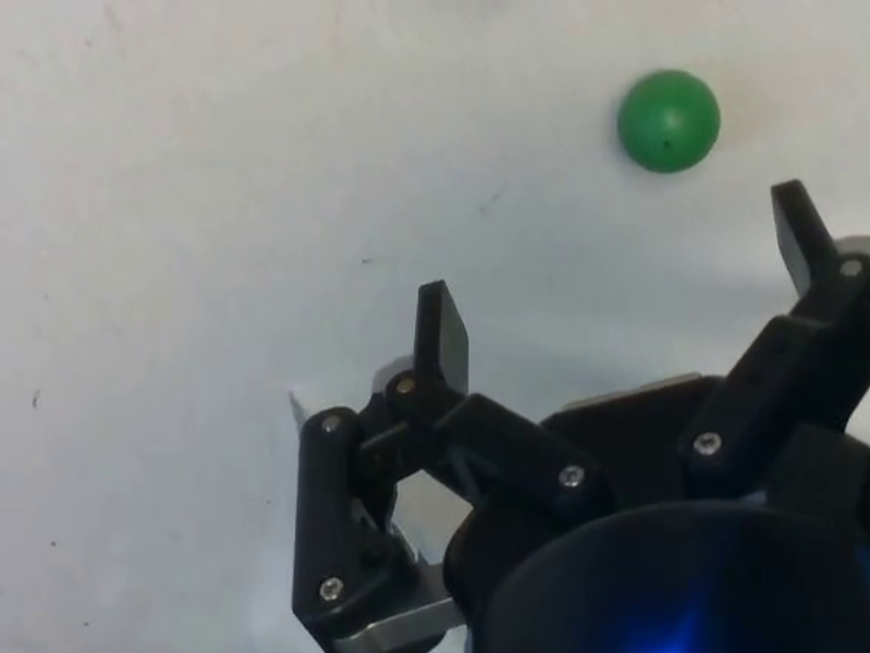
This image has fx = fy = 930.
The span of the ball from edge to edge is 4 centimetres.
